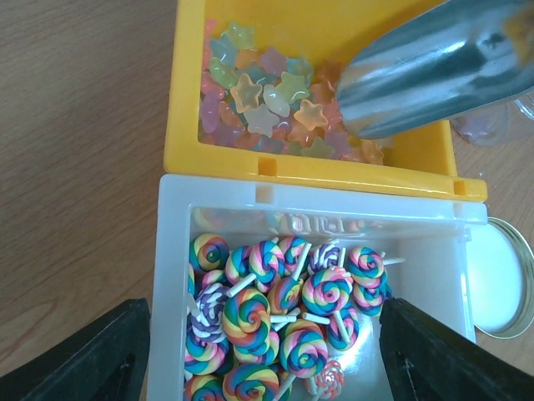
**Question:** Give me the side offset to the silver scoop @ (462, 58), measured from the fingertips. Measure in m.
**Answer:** Looks like 0.10 metres to the right.

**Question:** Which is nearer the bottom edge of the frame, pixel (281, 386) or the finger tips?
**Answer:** Pixel (281, 386) is closer to the bottom edge than the finger tips.

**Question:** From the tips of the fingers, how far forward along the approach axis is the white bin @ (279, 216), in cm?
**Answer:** Estimated 4 centimetres.

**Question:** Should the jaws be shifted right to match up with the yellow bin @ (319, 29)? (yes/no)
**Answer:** Yes.

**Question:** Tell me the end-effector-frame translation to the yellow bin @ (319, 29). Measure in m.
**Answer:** Shift 0.03 metres to the right, 0.08 metres up and 0.15 metres forward.

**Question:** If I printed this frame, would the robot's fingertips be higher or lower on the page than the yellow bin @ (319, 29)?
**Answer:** In the frame, the robot's fingertips appear lower than the yellow bin @ (319, 29).

